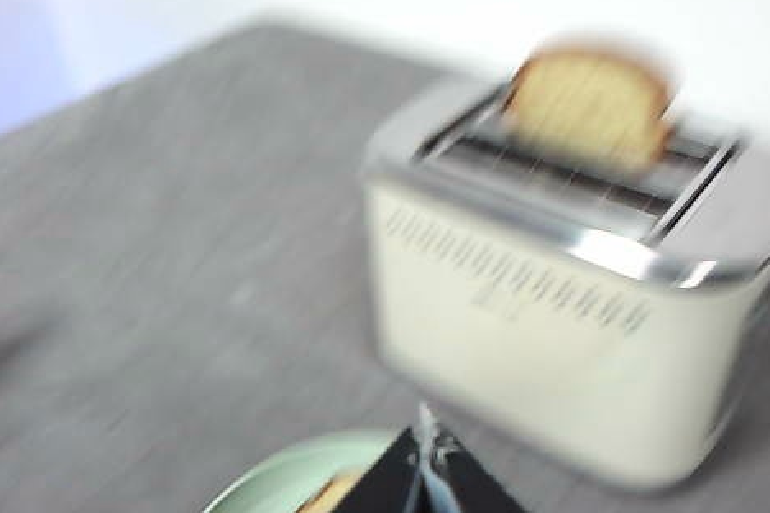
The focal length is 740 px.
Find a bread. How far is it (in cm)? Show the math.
Position in the image: (583, 102)
Endpoints: (512, 84), (664, 121)
Span in the image = sqrt((664 - 512)^2 + (121 - 84)^2) = 156 px
Physical span: about 9.7 cm
Distance from the camera = focal length * physical span / span in the image = 740 * 9.7 / 156 = 46.0 cm
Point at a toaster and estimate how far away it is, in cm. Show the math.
Position in the image: (572, 300)
Endpoints: (363, 190), (743, 335)
Span in the image = sqrt((743 - 363)^2 + (335 - 190)^2) = 407 px
Physical span: about 23.5 cm
Distance from the camera = focal length * physical span / span in the image = 740 * 23.5 / 407 = 42.7 cm
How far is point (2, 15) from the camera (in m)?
1.303
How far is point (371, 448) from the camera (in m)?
0.477
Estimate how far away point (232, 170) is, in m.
0.793
